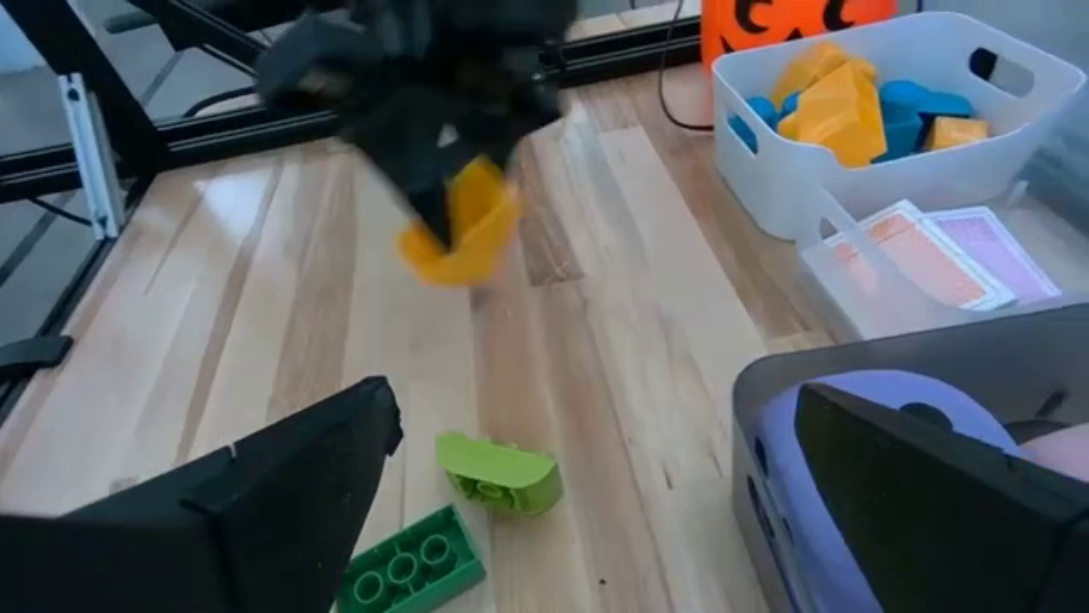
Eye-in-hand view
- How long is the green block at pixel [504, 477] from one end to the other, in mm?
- 63 mm
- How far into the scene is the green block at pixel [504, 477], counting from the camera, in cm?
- 26.2 cm
